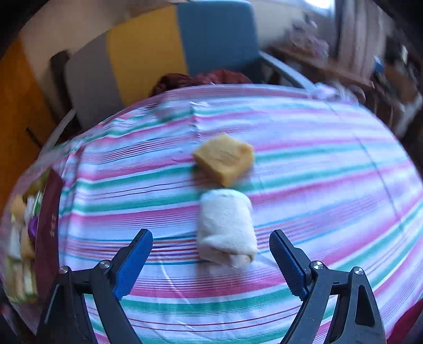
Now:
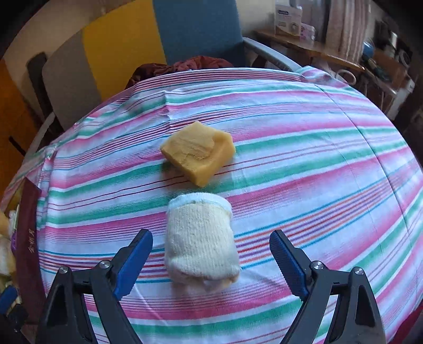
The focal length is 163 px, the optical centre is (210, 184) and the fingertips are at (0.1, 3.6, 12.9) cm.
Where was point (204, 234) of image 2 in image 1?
[232, 219]
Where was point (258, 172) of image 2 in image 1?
[272, 177]
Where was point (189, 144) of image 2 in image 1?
[219, 151]
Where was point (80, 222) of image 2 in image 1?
[110, 211]
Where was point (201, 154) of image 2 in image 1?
[228, 160]
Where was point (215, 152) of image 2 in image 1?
[239, 159]
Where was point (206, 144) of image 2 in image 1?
[233, 153]
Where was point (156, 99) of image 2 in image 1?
[185, 109]
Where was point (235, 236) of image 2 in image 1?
[253, 226]
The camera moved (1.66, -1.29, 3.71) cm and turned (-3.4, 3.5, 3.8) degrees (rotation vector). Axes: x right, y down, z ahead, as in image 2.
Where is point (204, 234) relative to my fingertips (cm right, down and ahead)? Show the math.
Same point in image 1: (232, 219)
Lens distortion: small
With the camera's turn undone = (232, 219) rotated by (3.4, -3.5, -3.8) degrees = (224, 208)
Shift in y = 208 − 234 = -26 px
Pixels from centre = 208 − 184 = 24 px
Depth = (focal length × move down − pixels from centre × move ahead) ÷ shift = (163 × (-1.29) − 24 × 3.71) ÷ (-26) = (-210.27 − 89.04) ÷ (-26) = -299.31 ÷ (-26) = 11.5 cm
Right of the camera = (x − centre x) × depth ÷ focal length = (204 − 210) × 11.5 ÷ 163 = -0.4 cm
Down from the camera = (y − centre y) × depth ÷ focal length = (234 − 184) × 11.5 ÷ 163 = 3.5 cm
From the fingertips = (right, down, depth) − fingertips = (-0.4, 3.5, 11.5) − (0.1, 3.6, 12.9) = (-0.5, -0.1, -1.4) cm
Between the fingers? yes
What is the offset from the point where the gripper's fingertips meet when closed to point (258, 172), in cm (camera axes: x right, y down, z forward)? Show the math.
Same point in image 1: (272, 177)
Lens distortion: small
With the camera's turn undone = (272, 177) rotated by (3.4, -3.5, -3.8) degrees = (260, 164)
Shift in y = 164 − 172 = -8 px, too small to triangulate
Depth by eye ≈ 17.5 cm
Right of the camera ≈ 5.3 cm
Down from the camera ≈ -1.4 cm
From the fingertips = (right, down, depth) − fingertips = (5.3, -1.4, 17.5) − (0.1, 3.6, 12.9) = (5.2, -5.0, 4.6) cm
Between the fingers? no
